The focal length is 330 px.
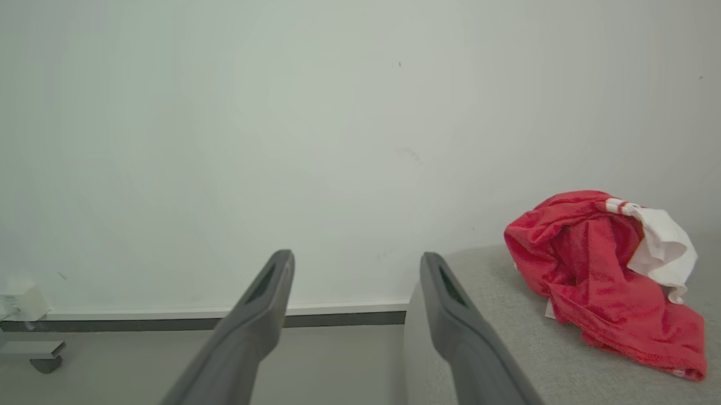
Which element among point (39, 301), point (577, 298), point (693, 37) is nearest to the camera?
point (577, 298)

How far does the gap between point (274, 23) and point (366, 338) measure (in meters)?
0.691

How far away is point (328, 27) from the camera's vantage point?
58.5 cm

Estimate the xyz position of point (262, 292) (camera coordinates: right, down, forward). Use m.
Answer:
(-0.028, 0.025, 0.087)

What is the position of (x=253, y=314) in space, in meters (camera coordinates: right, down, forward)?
(-0.027, 0.028, 0.077)

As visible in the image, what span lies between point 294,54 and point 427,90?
0.809ft

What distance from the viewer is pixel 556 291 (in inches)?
11.15

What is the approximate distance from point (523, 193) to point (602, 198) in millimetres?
392

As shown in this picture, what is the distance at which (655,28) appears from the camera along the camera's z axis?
556mm

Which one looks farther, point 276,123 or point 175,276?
point 175,276

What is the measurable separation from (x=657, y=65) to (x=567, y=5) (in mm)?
203

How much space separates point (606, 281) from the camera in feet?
0.847

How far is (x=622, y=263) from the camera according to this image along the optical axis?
0.961 feet

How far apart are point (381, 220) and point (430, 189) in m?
0.124

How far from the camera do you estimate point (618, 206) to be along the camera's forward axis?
0.933ft

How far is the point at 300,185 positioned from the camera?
684 millimetres

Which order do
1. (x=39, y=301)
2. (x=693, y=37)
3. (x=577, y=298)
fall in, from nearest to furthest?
(x=577, y=298) < (x=693, y=37) < (x=39, y=301)

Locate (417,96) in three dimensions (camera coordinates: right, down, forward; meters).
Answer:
(0.102, -0.194, 0.618)

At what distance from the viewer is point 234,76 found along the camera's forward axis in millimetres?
617

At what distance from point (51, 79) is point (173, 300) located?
1.774 feet

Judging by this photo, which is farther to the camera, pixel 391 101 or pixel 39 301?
pixel 39 301

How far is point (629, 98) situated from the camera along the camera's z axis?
59.7cm

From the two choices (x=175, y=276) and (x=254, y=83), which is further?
(x=175, y=276)
